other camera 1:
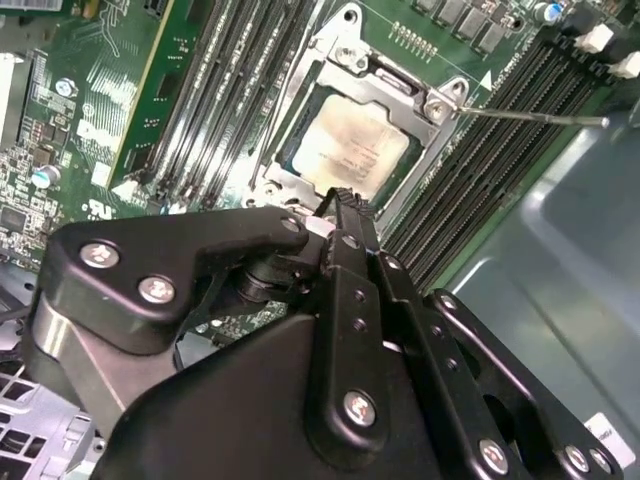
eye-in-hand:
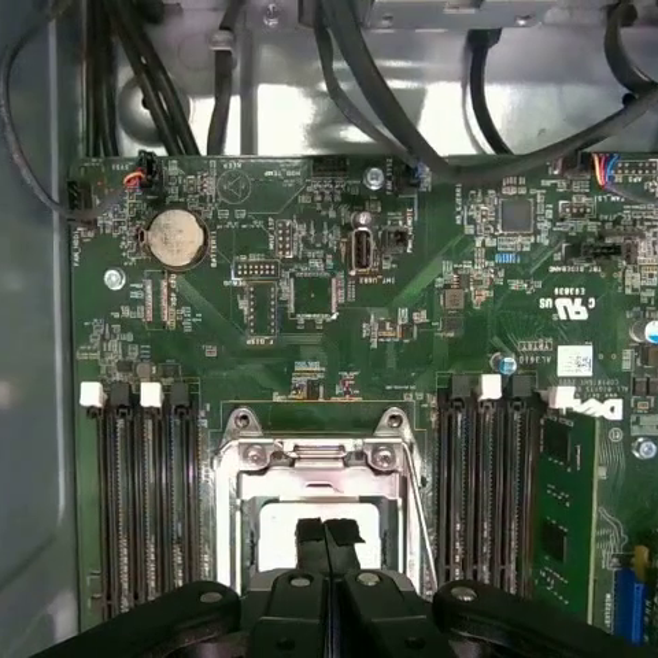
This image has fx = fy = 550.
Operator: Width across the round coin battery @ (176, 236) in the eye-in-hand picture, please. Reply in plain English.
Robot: About 2.2 centimeters across.
